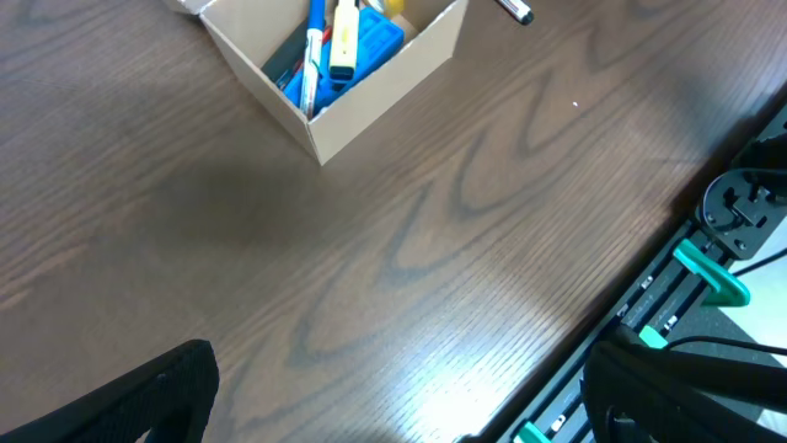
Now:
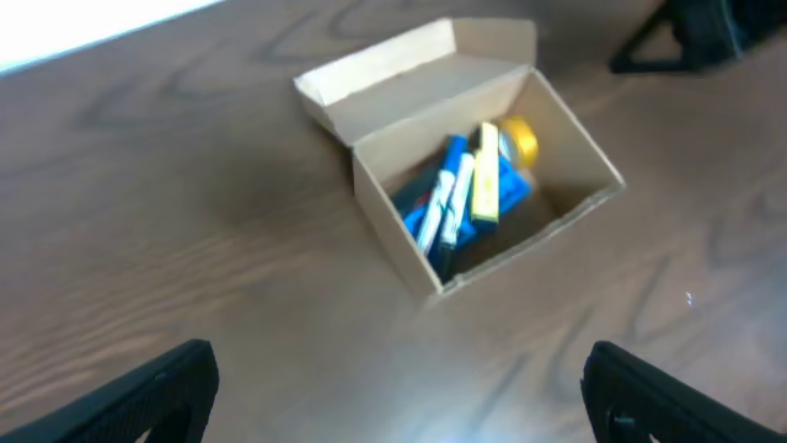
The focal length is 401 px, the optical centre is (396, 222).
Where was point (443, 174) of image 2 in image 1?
[310, 33]
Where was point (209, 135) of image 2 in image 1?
[80, 56]
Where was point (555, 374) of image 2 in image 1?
[457, 196]
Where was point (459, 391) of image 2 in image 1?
[371, 229]
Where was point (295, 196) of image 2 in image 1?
[181, 94]
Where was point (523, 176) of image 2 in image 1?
[397, 23]
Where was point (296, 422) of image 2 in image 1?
[229, 288]
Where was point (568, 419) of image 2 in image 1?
[474, 232]
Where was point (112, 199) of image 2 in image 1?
out of view
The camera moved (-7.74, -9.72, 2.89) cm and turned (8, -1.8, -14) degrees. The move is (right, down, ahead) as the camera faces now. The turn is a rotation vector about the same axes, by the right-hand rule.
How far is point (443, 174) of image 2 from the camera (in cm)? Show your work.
Match in image 1: (310, 33)
Lens distortion: small
Corrected for the turn = (310, 33) rotated by (-8, 1.8, 14) degrees = (366, 85)
Shift in y = 85 − 174 = -89 px
Pixels from centre = 85 − 222 = -137 px
Depth = (focal length × move down − pixels from centre × move ahead) / shift = (401 × (-9.72) − (-137) × 2.89) / (-89) = (-3897.72 − (-395.93)) / (-89) = -3501.79 / (-89) = 39.3 cm
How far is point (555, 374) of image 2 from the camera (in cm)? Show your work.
Match in image 1: (457, 196)
Lens distortion: small
Corrected for the turn = (457, 196) rotated by (-8, 1.8, 14) degrees = (468, 269)
Shift in y = 269 − 374 = -105 px
Pixels from centre = 269 − 222 = 47 px
Depth = (focal length × move down − pixels from centre × move ahead) / shift = (401 × (-9.72) − 47 × 2.89) / (-105) = (-3897.72 − 135.83) / (-105) = -4033.55 / (-105) = 38.4 cm
